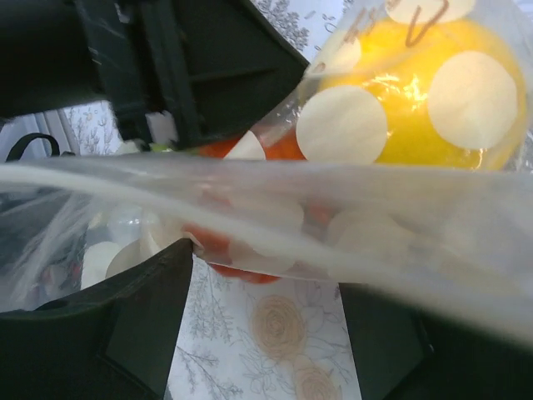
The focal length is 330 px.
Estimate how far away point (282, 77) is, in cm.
14.3
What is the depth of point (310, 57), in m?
0.209
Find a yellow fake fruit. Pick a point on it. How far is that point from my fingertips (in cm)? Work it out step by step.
Where the fingertips would meet: pixel (263, 245), depth ≈ 14.9 cm
Yellow fake fruit: pixel (441, 100), depth ≈ 10.0 cm
Ahead = object depth - fingertip depth = 10.0 - 14.9 = -4.9 cm
Right of the fingertips ≈ 5.5 cm
Down from the fingertips ≈ -5.1 cm
Distance = sqrt(ahead^2 + right^2 + down^2) = sqrt((-4.9)^2 + 5.5^2 + (-5.1)^2) = 9.0 cm
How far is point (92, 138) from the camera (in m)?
0.354
